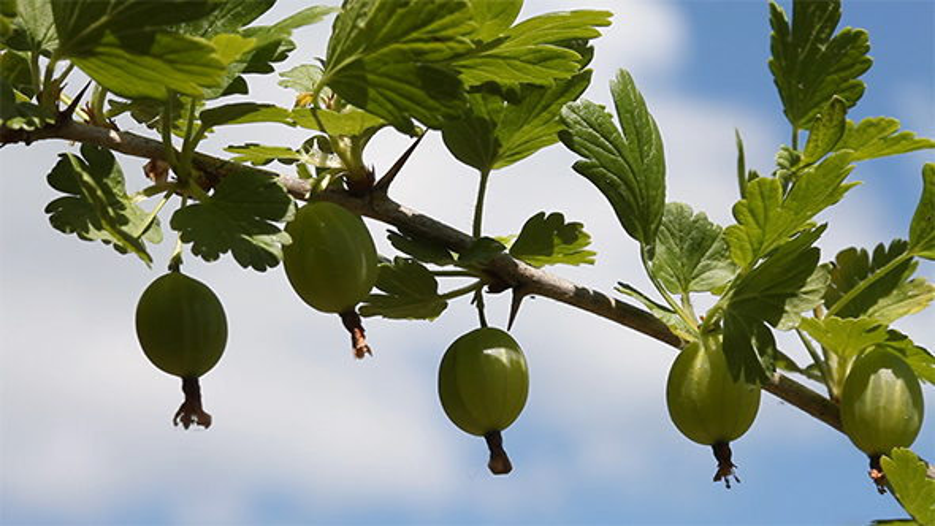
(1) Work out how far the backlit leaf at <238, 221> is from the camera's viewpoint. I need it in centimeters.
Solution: Approximately 22.9 centimeters.
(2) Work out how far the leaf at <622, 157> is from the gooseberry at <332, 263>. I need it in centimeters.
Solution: Approximately 6.9 centimeters.
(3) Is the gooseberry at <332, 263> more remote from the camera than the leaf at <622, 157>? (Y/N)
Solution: N.
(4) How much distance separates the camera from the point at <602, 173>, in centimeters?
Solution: Approximately 27.0 centimeters.
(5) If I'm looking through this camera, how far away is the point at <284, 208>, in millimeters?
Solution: Approximately 228 millimeters.
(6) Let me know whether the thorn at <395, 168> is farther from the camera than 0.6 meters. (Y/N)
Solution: N.
